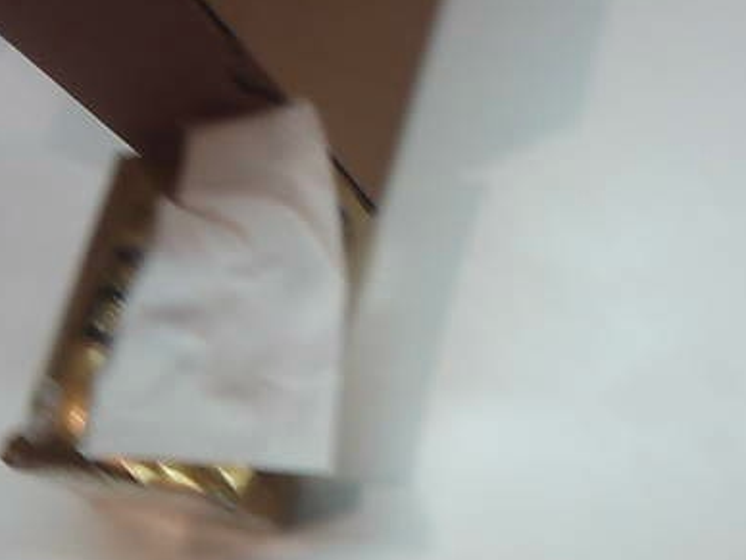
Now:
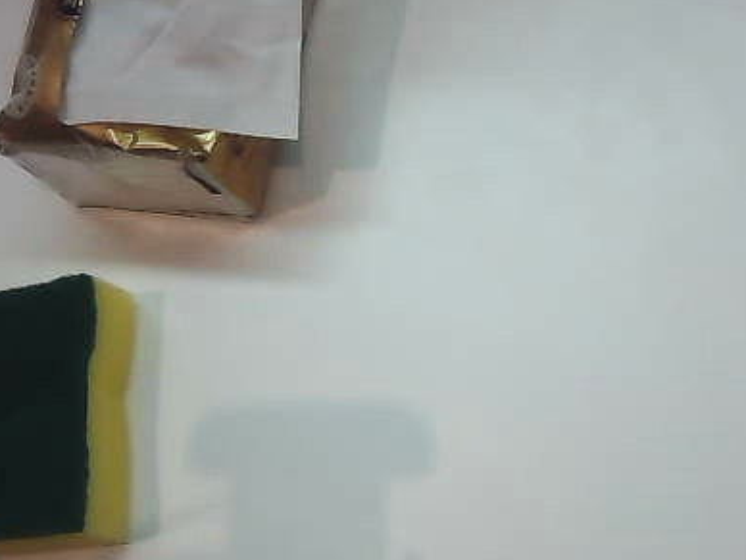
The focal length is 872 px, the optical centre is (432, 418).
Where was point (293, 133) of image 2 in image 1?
[326, 469]
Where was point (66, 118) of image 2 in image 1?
[84, 449]
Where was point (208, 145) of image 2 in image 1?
[235, 483]
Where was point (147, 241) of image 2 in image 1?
[161, 546]
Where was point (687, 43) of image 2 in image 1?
[740, 387]
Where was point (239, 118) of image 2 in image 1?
[270, 452]
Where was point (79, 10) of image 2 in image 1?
[107, 336]
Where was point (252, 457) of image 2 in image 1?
out of view
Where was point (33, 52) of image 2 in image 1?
[56, 376]
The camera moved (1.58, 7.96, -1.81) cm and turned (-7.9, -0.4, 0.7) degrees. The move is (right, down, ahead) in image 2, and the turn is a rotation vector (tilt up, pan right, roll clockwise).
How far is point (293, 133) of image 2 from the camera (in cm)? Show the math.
Match in image 1: (326, 469)
Lens distortion: small
Corrected for the turn = (326, 469) rotated by (7.9, 0.4, -0.7) degrees = (332, 350)
Parallax in y = 350 - 133 = 217 px
Pixels from centre = 350 - 418 = -68 px
Depth = (focal length · move down - pixels from centre · move ahead) / parallax = (872 · 7.96 - (-68) · (-1.81)) / 217 = (6941.12 - 123.08) / 217 = 6818.04 / 217 = 31.4 cm
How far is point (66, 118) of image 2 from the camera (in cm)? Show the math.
Match in image 1: (84, 449)
Lens distortion: small
Corrected for the turn = (84, 449) rotated by (7.9, 0.4, -0.7) degrees = (89, 333)
Parallax in y = 333 - 118 = 215 px
Pixels from centre = 333 - 418 = -85 px
Depth = (focal length · move down - pixels from centre · move ahead) / parallax = (872 · 7.96 - (-85) · (-1.81)) / 215 = (6941.12 - 153.85) / 215 = 6787.27 / 215 = 31.6 cm
